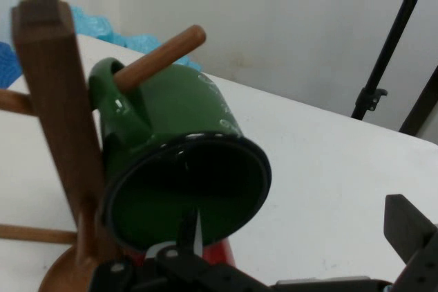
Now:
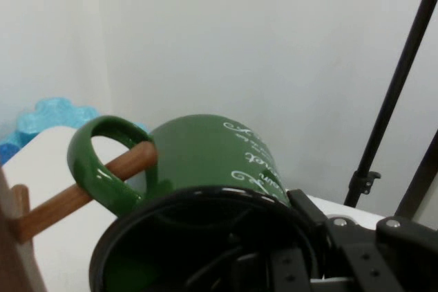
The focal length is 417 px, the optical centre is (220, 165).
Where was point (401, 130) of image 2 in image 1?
[412, 47]
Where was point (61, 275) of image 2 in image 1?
hidden
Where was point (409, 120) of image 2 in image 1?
[421, 37]
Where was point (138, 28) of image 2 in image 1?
out of view
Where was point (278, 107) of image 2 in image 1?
[290, 21]
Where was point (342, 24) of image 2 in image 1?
out of view
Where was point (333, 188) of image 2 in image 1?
[340, 106]
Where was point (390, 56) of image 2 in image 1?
out of view
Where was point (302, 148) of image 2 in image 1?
[312, 65]
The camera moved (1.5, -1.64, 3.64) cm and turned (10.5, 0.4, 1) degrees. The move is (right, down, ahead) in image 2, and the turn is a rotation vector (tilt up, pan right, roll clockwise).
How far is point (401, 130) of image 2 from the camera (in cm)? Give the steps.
Same point in image 1: (412, 47)
Lens distortion: small
With the camera's turn undone = (412, 47) rotated by (-10.5, -0.4, -1) degrees = (401, 123)
Disparity in y = 123 - 130 = -7 px, too small to triangulate
Depth by eye ≈ 90.3 cm
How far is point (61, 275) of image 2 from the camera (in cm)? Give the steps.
Same point in image 1: hidden, so can't triangulate
Depth by eye ≈ 45.9 cm
